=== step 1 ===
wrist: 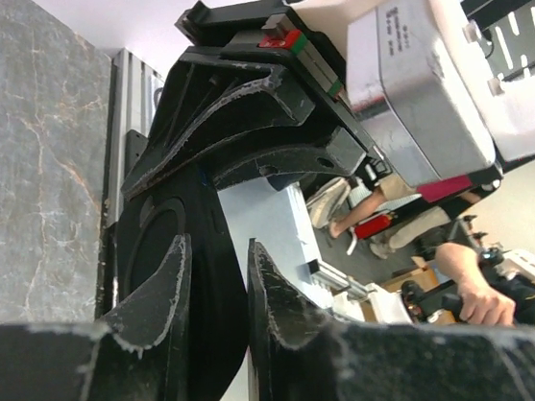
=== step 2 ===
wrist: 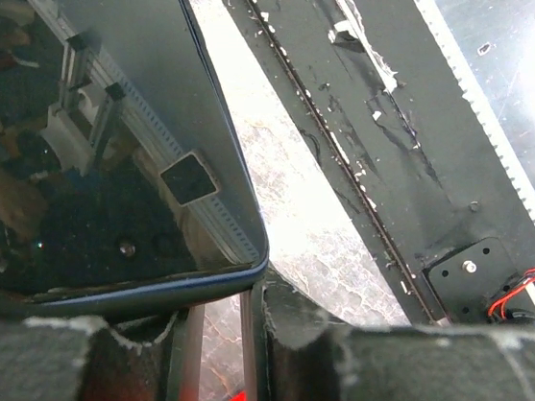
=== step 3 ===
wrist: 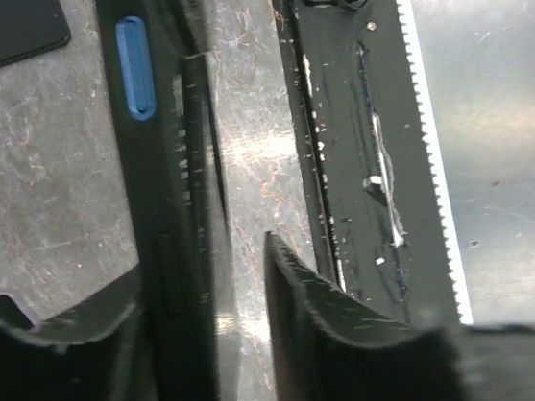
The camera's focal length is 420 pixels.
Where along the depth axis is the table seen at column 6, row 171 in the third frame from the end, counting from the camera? 40.7 cm
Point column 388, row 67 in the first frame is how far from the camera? 10.5 cm
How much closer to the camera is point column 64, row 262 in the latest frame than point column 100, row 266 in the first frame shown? 9.9 cm
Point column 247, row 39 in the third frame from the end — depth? 16.9 cm
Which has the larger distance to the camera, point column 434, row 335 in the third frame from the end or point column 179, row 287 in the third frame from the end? point column 179, row 287 in the third frame from the end
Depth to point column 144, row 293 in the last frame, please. 8.5 cm
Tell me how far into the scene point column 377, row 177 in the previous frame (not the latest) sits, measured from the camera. 37.6 cm
